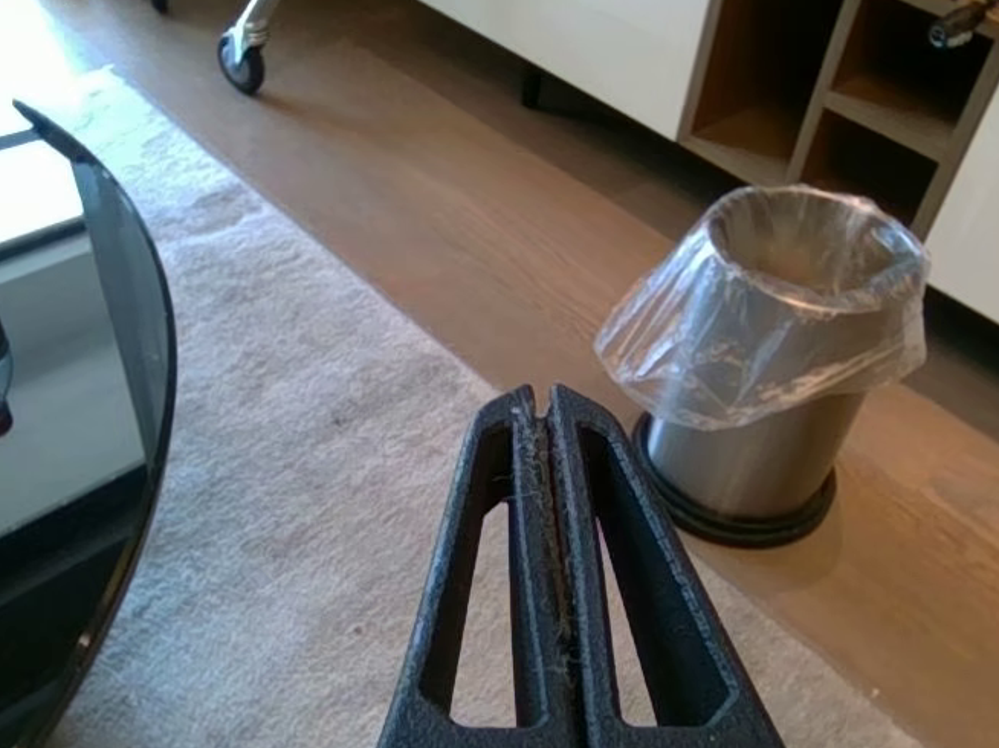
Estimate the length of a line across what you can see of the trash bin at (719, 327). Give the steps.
True size ≈ 23.8 cm
Edge pixels: (642, 279), (855, 414)
Size in the image = √((855 - 642)² + (414 - 279)²) = 252 px
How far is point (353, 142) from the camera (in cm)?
160.5
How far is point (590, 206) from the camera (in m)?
1.507
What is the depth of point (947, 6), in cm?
102.8
